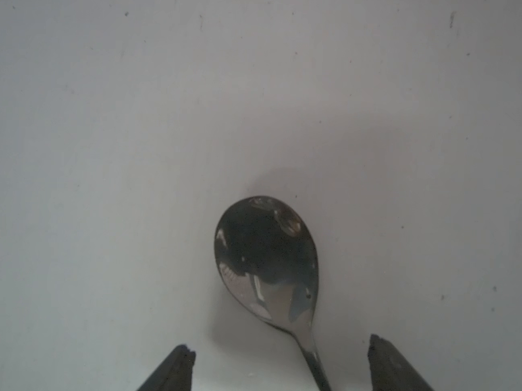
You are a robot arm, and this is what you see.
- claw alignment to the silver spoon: Left by 0.1in / up by 1.1in.
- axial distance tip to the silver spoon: 0.8in.
